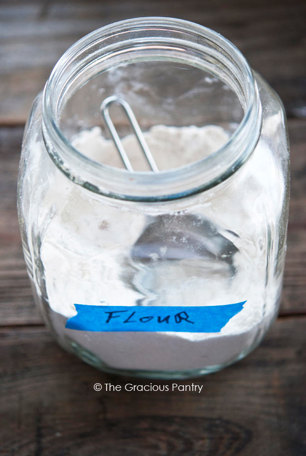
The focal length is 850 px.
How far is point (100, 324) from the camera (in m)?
0.50
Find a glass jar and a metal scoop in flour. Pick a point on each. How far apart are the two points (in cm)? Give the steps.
Glass jar: at (163, 223), depth ≈ 47.3 cm
Metal scoop in flour: at (134, 127), depth ≈ 58.0 cm
Offset across the image ≈ 6.9 cm
Depth offset = 58.0 - 47.3 = 10.7 cm
Straight-line distance = √(offset across the image² + depth offset²) = √(6.9² + 10.7²) = 12.7 cm
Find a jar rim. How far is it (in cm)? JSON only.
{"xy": [163, 178], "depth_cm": 43.1}
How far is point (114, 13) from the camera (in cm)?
73.0
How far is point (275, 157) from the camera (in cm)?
49.5
